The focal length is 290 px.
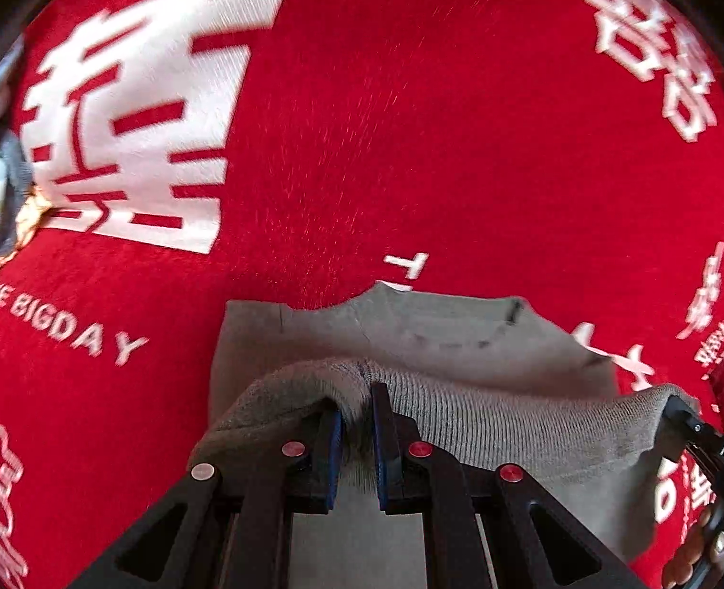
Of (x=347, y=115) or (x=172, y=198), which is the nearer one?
(x=347, y=115)

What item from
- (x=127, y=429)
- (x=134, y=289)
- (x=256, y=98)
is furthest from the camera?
(x=134, y=289)

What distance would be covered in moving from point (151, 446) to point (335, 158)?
243mm

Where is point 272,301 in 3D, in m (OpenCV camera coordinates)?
(-0.078, 0.005, 0.251)

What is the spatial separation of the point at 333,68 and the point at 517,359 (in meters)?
0.295

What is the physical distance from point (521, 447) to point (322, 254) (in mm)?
218

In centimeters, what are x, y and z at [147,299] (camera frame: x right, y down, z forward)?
(-18.2, 0.0, 20.4)

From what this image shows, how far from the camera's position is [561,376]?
0.840 feet

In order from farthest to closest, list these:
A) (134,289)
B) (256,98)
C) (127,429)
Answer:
(134,289)
(256,98)
(127,429)

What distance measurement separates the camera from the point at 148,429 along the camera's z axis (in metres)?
0.143

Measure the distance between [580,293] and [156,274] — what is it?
42.0 centimetres

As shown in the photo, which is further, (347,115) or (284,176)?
(284,176)

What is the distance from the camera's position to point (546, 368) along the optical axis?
0.256 meters

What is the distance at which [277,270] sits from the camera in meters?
0.265

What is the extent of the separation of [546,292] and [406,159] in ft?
0.609

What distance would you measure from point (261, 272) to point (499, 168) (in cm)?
22.4

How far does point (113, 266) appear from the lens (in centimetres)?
21.0

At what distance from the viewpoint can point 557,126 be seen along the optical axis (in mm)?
172

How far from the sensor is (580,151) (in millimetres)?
177

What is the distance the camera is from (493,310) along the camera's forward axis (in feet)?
0.876

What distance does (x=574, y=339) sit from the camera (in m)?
0.284

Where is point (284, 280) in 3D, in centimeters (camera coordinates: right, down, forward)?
(-7.1, -1.3, 26.4)

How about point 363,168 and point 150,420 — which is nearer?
point 150,420
